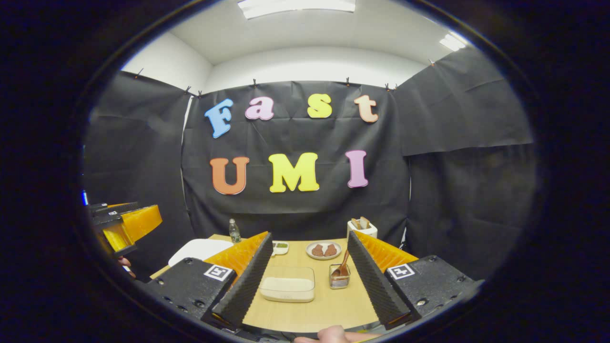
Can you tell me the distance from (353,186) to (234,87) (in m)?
1.43

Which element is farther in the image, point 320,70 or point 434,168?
point 320,70

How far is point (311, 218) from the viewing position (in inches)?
42.07

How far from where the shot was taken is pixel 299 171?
1105mm

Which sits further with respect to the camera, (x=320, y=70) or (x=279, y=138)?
(x=320, y=70)

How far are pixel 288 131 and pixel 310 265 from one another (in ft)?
3.36

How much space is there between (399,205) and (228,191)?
135.5cm

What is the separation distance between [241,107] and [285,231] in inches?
46.52

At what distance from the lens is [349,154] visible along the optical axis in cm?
112.8

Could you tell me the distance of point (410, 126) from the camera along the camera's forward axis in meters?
1.03

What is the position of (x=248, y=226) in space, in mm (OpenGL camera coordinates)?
(-432, -435, -1025)

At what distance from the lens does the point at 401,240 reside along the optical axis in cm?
104.5

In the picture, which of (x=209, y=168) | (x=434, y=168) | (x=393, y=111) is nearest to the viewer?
(x=434, y=168)

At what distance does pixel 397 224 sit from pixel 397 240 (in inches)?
7.24

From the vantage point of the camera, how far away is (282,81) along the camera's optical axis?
3.805 feet

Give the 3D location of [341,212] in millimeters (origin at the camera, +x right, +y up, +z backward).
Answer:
(263, -316, -1082)

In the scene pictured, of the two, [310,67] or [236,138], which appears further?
[310,67]

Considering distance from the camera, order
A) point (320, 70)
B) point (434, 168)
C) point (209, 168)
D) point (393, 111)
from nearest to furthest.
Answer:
point (434, 168) → point (209, 168) → point (393, 111) → point (320, 70)

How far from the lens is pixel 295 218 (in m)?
1.06

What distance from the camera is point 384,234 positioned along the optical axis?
41.46 inches

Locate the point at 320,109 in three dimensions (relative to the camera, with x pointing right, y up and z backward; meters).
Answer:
(0.121, 0.612, -1.169)

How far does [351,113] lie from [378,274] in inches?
52.82

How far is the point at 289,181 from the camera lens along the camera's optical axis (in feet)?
3.58
